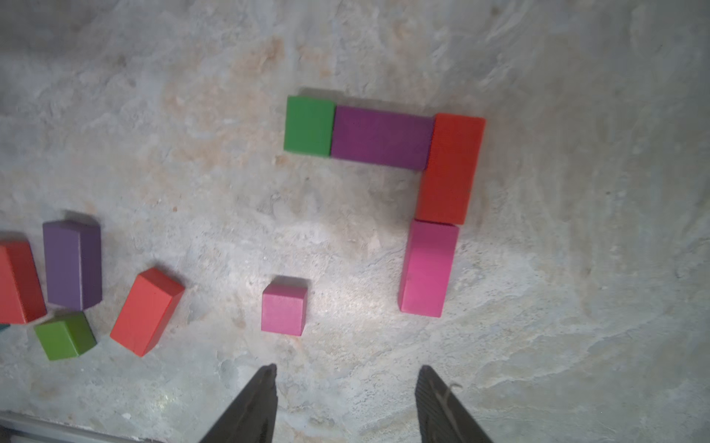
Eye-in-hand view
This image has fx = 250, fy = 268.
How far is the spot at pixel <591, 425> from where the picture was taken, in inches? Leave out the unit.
7.7

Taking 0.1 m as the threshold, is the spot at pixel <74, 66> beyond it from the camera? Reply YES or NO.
YES

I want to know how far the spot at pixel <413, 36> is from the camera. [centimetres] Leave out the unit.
15.7

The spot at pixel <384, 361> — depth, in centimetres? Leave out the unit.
20.0

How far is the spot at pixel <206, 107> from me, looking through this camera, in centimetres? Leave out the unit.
17.5

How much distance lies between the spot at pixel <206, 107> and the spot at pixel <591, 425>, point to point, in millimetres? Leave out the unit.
370

